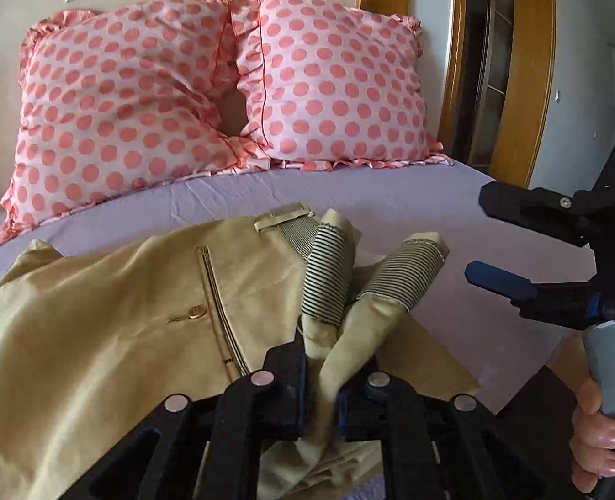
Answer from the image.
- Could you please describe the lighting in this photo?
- Soft, fairly dim indoor light
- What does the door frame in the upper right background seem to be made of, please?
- It seems to be made of wood.
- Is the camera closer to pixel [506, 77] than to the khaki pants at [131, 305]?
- No.
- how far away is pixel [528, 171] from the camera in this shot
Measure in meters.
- 1.289 metres.
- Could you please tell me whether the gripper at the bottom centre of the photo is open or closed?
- It is mostly closed, with its jaws pinching some tan fabric between them.
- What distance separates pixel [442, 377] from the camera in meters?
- 0.117 metres.
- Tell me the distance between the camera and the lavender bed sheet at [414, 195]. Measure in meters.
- 0.399 metres.
